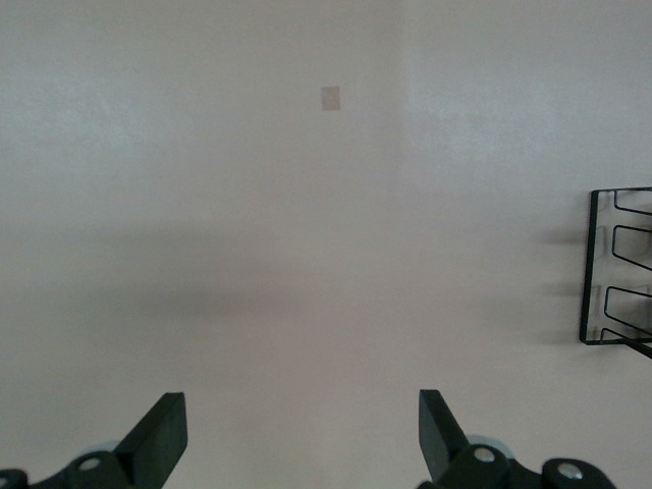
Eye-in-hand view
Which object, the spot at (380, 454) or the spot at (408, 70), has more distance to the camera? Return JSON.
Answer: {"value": "spot at (380, 454)"}
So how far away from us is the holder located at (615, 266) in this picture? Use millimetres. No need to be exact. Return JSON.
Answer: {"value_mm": 561}
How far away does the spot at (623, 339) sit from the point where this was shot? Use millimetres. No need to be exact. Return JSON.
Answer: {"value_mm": 573}
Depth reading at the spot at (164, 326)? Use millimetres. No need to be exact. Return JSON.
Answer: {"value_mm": 578}
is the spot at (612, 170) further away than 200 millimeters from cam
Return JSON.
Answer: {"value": true}
